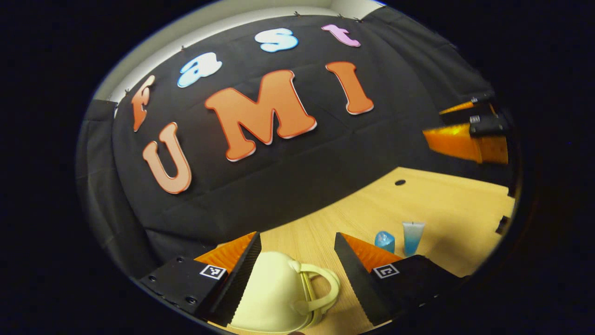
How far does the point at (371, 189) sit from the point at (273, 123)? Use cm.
56.1 centimetres

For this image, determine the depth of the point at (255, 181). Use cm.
57.9 centimetres

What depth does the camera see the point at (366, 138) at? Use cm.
63.3 centimetres

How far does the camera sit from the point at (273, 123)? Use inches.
21.1 inches

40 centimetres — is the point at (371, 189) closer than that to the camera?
no

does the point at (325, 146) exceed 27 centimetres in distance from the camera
yes

